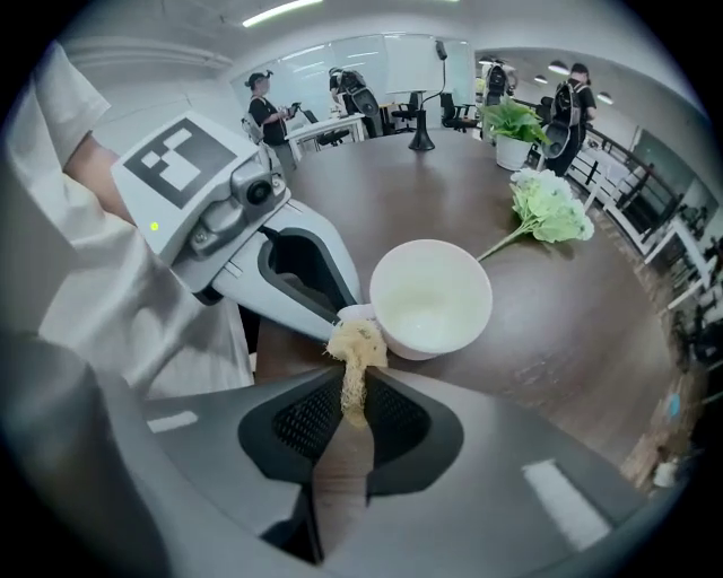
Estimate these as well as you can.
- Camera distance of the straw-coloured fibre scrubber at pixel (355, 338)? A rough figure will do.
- About 106 mm.
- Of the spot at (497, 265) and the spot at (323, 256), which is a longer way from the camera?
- The spot at (497, 265).
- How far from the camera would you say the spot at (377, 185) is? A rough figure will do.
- About 375 mm.
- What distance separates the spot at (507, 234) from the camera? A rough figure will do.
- About 228 mm.
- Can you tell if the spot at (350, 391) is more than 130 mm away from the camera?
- No.
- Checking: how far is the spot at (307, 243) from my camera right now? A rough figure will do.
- About 129 mm.
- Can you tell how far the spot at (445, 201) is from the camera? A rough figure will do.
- About 299 mm.
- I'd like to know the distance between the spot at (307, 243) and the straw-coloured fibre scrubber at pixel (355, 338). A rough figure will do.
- About 80 mm.
